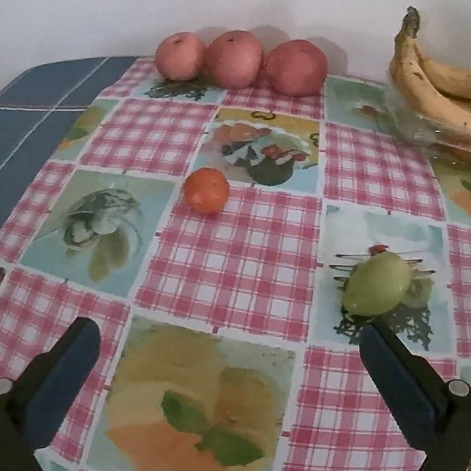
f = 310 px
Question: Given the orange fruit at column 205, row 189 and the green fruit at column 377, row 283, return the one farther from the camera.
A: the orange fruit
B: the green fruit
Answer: A

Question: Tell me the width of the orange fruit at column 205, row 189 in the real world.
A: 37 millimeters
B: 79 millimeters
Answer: A

